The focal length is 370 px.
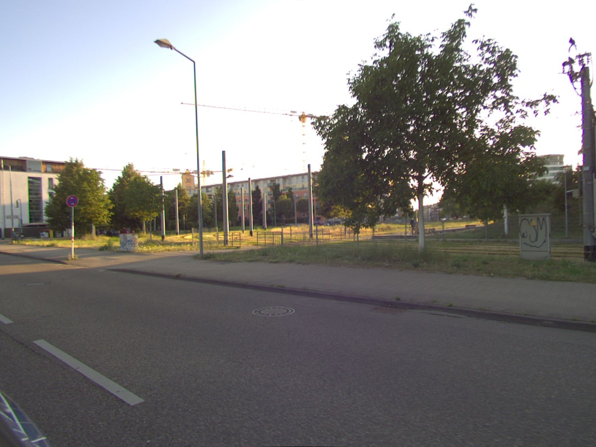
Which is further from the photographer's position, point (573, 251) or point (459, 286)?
point (573, 251)

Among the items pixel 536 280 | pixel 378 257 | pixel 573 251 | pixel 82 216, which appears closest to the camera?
pixel 536 280

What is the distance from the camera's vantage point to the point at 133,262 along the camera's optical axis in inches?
672

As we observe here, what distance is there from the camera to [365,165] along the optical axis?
40.4ft

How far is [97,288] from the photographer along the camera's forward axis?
9990mm

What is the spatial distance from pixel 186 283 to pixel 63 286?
11.2 feet

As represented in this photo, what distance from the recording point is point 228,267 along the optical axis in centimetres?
1295

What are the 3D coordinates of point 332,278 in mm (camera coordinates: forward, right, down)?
(9790, 922, 1400)

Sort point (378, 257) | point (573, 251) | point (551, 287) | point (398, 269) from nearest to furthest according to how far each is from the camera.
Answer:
point (551, 287) < point (398, 269) < point (378, 257) < point (573, 251)

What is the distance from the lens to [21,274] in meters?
13.8

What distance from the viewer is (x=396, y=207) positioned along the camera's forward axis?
1166cm

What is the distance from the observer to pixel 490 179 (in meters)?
10.2

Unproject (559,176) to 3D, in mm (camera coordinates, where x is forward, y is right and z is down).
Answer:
(25643, 18252, -3193)

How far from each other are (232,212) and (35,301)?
2612 inches

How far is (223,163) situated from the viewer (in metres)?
24.9

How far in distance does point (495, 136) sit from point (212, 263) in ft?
35.0

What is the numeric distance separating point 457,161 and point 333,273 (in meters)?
5.19

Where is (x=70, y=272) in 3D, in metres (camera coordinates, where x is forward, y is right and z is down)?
(14.16, -8.56, 1.80)

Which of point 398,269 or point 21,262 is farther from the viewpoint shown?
point 21,262

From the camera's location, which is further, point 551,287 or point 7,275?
point 7,275

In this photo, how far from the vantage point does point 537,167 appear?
10.3m

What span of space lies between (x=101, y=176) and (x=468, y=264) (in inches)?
1793

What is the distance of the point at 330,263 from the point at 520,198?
17388mm
